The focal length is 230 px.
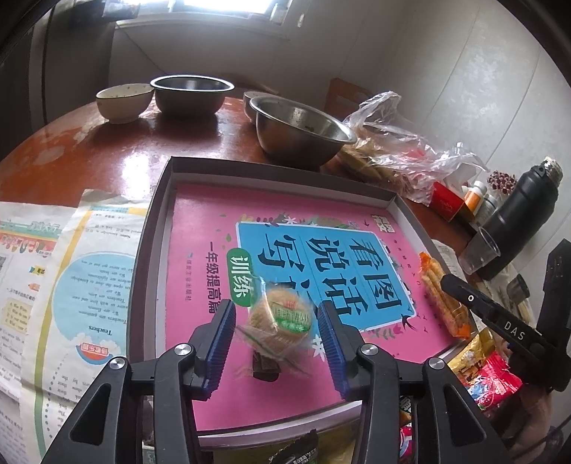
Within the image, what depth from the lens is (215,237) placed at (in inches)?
7.19

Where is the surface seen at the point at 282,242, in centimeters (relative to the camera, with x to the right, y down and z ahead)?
(-0.3, 0.9, 20.5)

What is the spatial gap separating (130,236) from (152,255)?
50 mm

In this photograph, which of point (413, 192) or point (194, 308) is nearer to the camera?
point (194, 308)

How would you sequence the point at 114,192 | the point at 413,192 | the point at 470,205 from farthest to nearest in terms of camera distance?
the point at 470,205
the point at 413,192
the point at 114,192

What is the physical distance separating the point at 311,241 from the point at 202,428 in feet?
0.587

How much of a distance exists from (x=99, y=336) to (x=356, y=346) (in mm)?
154

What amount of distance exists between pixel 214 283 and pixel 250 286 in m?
0.026

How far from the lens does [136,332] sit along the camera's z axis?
0.301 feet

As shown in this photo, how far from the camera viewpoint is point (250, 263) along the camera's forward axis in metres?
0.177

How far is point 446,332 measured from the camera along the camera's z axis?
195 mm

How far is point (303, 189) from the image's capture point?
26.2 cm

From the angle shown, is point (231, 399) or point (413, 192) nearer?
point (231, 399)

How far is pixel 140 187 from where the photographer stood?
0.681ft

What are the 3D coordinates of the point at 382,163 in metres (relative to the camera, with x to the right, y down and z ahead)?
(0.153, -0.110, 0.330)

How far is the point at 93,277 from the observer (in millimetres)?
126

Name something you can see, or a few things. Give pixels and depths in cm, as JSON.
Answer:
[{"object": "box", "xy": [150, 230], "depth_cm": 13.8}, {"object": "brown counter", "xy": [97, 147], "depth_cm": 23.2}]

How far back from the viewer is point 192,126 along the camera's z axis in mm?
343
